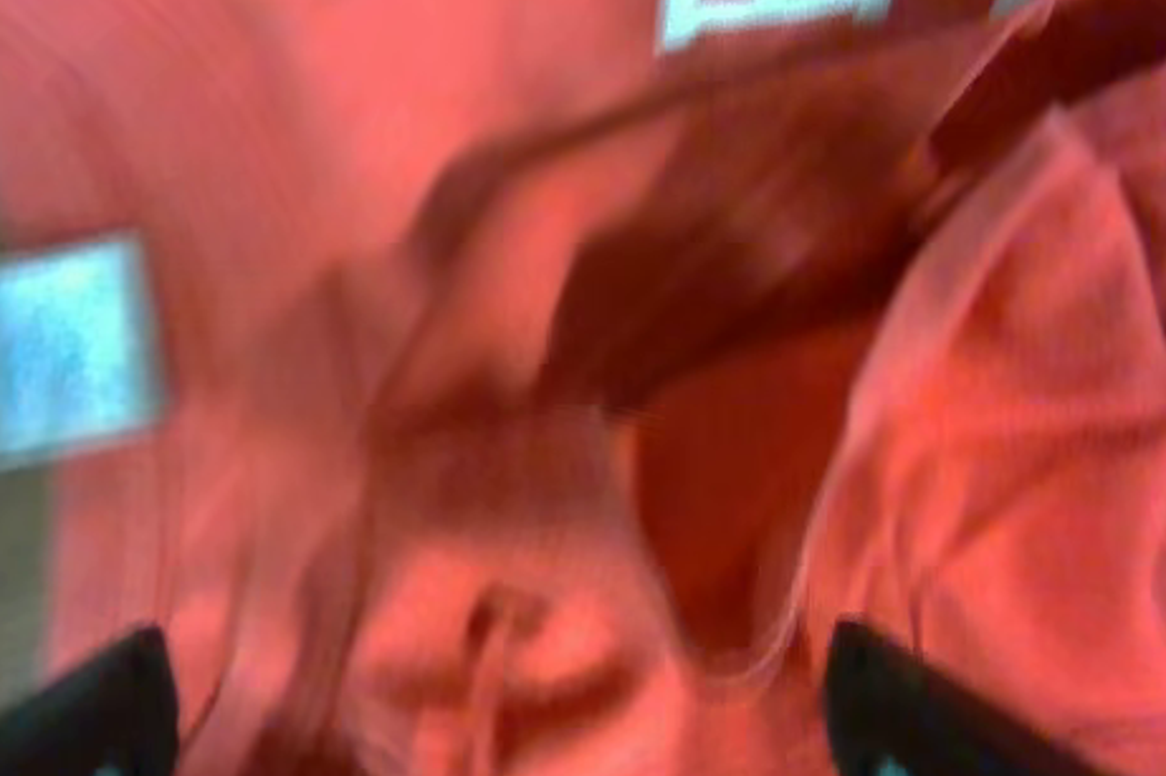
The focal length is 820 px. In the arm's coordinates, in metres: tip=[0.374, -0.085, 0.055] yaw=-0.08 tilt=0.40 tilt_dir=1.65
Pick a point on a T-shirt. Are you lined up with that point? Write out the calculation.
T-shirt: at (732, 261)
Going straight down, the gripper lands at: (517, 561)
Gap right in the image ≈ 0.037 m
Gap up in the image ≈ 0.051 m
Image right, in the arm's axes = (cos(yaw), sin(yaw)) = (cos(-0.08), sin(-0.08)) = (0.997, -0.080)
Image up, in the arm's axes = (-sin(yaw), cos(yaw)) = (0.080, 0.997)
Move = gap right * image right + gap up * image up = 0.037 * (0.997, -0.080) + 0.051 * (0.080, 0.997) = (0.041, 0.048) m
Target = tip + move = (0.374, -0.085) + (0.041, 0.048) = (0.415, -0.037) m
Length of the move = sqrt(0.041^2 + 0.048^2) = 0.063 m
Lined up (within 0.02 m)? 0.063 >= 0.02, so no
